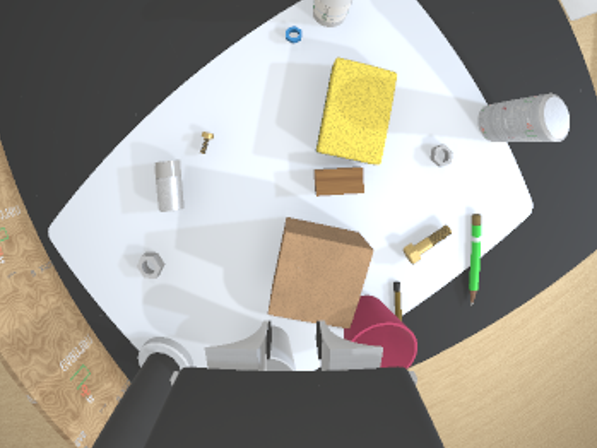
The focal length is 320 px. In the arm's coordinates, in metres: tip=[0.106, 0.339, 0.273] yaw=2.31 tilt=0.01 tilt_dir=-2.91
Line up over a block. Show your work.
Block: at (339, 182)
Going straight down, the gripper lands at: (293, 239)
Gap right in the picture ≈ 0.055 m
Gap up in the picture ≈ 0.054 m
Picture right, in the arm's axes = (cos(yaw), sin(yaw)) = (cos(2.31), sin(2.31)) = (-0.674, 0.739)
Picture up, in the arm's axes = (-sin(yaw), cos(yaw)) = (-0.739, -0.674)
Move = gap right * picture right + gap up * picture up = 0.055 * (-0.674, 0.739) + 0.054 * (-0.739, -0.674) = (-0.077, 0.004) m
Goal = tip + move = (0.106, 0.339) + (-0.077, 0.004) = (0.029, 0.343) m
Distance to move = sqrt((-0.077)^2 + 0.004^2) = 0.077 m
Lined up already (within 0.02 m)? 0.077 >= 0.02, so no
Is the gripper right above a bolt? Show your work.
Bolt: at (426, 243)
Going straight down, the gripper lands at: (293, 239)
Gap right in the picture ≈ 0.174 m
Gap up in the picture ≈ -0.023 m
Picture right, in the arm's axes = (cos(yaw), sin(yaw)) = (cos(2.31), sin(2.31)) = (-0.674, 0.739)
Picture up, in the arm's axes = (-sin(yaw), cos(yaw)) = (-0.739, -0.674)
Move = gap right * picture right + gap up * picture up = 0.174 * (-0.674, 0.739) + (-0.023) * (-0.739, -0.674) = (-0.100, 0.144) m
Goal = tip + move = (0.106, 0.339) + (-0.100, 0.144) = (0.006, 0.483) m
Distance to move = sqrt((-0.100)^2 + 0.144^2) = 0.175 m
Lined up (within 0.02 m)? 0.175 >= 0.02, so no
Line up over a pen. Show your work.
Pen: at (397, 300)
Going straight down, the gripper lands at: (293, 239)
Gap right in the picture ≈ 0.145 m
Gap up in the picture ≈ -0.107 m
Picture right, in the arm's axes = (cos(yaw), sin(yaw)) = (cos(2.31), sin(2.31)) = (-0.674, 0.739)
Picture up, in the arm's axes = (-sin(yaw), cos(yaw)) = (-0.739, -0.674)
Move = gap right * picture right + gap up * picture up = 0.145 * (-0.674, 0.739) + (-0.107) * (-0.739, -0.674) = (-0.019, 0.179) m
Goal = tip + move = (0.106, 0.339) + (-0.019, 0.179) = (0.087, 0.518) m
Distance to move = sqrt((-0.019)^2 + 0.179^2) = 0.180 m
Lined up already (within 0.02 m)? 0.180 >= 0.02, so no
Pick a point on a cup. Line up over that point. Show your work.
Cup: at (382, 336)
Going straight down, the gripper lands at: (293, 239)
Gap right in the picture ≈ 0.124 m
Gap up in the picture ≈ -0.154 m
Picture right, in the arm's axes = (cos(yaw), sin(yaw)) = (cos(2.31), sin(2.31)) = (-0.674, 0.739)
Picture up, in the arm's axes = (-sin(yaw), cos(yaw)) = (-0.739, -0.674)
Move = gap right * picture right + gap up * picture up = 0.124 * (-0.674, 0.739) + (-0.154) * (-0.739, -0.674) = (0.030, 0.195) m
Goal = tip + move = (0.106, 0.339) + (0.030, 0.195) = (0.136, 0.534) m
Distance to move = sqrt(0.030^2 + 0.195^2) = 0.197 m
Lined up already (within 0.02 m)? 0.197 >= 0.02, so no
